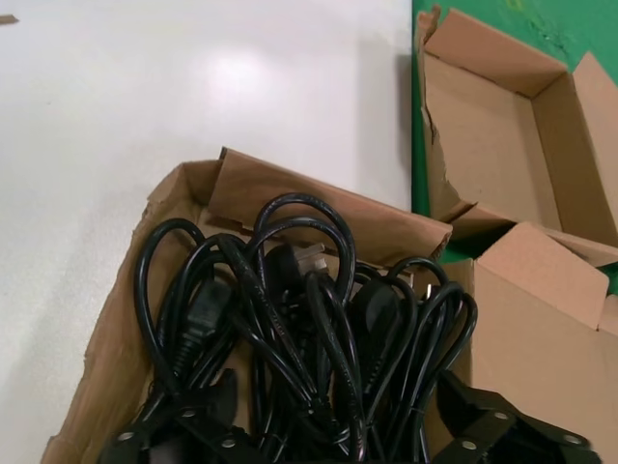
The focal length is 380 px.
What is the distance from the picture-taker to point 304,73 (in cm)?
36.8

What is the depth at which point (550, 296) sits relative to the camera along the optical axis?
1.061ft

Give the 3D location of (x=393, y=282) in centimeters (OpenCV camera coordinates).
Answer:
(5.5, 3.2, 25.3)

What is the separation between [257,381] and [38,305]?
0.136 meters

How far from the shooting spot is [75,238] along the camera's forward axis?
0.241 metres

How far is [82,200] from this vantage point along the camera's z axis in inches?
9.90

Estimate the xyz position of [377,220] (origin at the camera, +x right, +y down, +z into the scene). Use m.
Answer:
(0.047, -0.009, 0.270)

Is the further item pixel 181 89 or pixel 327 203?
pixel 181 89

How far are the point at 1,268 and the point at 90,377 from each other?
10.4 cm

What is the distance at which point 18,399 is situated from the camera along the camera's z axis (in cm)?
20.0

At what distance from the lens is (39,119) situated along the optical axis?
0.862 feet

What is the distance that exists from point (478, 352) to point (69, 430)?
24.0 cm

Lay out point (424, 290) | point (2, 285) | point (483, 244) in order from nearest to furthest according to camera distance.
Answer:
1. point (2, 285)
2. point (424, 290)
3. point (483, 244)

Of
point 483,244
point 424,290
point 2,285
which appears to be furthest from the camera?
point 483,244

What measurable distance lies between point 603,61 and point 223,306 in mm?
725

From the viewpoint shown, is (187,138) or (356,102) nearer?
(187,138)

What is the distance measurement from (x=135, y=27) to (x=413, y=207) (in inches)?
11.46

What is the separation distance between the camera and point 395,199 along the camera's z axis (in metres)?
0.345

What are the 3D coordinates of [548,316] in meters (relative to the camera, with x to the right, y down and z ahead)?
(0.203, 0.070, 0.319)

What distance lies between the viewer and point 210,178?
24.3cm

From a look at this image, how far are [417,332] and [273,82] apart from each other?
253mm

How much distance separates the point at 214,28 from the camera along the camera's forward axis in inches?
13.87
